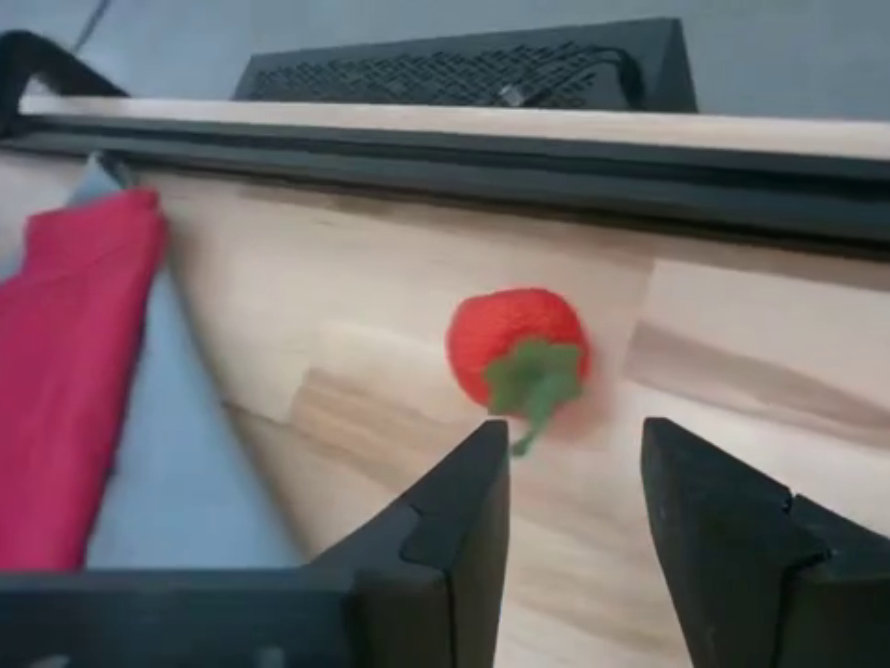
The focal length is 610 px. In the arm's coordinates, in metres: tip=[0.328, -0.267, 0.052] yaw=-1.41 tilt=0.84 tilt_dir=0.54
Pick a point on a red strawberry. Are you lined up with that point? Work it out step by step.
Red strawberry: at (518, 353)
Spot straight below the gripper: (648, 491)
Error right in the image ≈ -0.023 m
Error up in the image ≈ 0.031 m
Image right, in the arm's axes = (cos(yaw), sin(yaw)) = (cos(-1.41), sin(-1.41)) = (0.160, -0.987)
Image up, in the arm's axes = (-sin(yaw), cos(yaw)) = (0.987, 0.160)
Move = error right * image right + error up * image up = -0.023 * (0.160, -0.987) + 0.031 * (0.987, 0.160) = (0.027, 0.028) m
Goal = tip + move = (0.328, -0.267) + (0.027, 0.028) = (0.355, -0.239) m
Distance to move = sqrt(0.027^2 + 0.028^2) = 0.039 m
Lined up (within 0.02 m)? 0.039 >= 0.02, so no
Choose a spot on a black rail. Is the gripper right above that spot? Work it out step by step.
Black rail: at (666, 177)
Spot straight below the gripper: (648, 491)
Error right in the image ≈ 0.017 m
Error up in the image ≈ 0.084 m
Image right, in the arm's axes = (cos(yaw), sin(yaw)) = (cos(-1.41), sin(-1.41)) = (0.160, -0.987)
Image up, in the arm's axes = (-sin(yaw), cos(yaw)) = (0.987, 0.160)
Move = error right * image right + error up * image up = 0.017 * (0.160, -0.987) + 0.084 * (0.987, 0.160) = (0.086, -0.003) m
Goal = tip + move = (0.328, -0.267) + (0.086, -0.003) = (0.414, -0.270) m
Distance to move = sqrt(0.086^2 + (-0.003)^2) = 0.086 m
Lined up (within 0.02 m)? 0.086 >= 0.02, so no
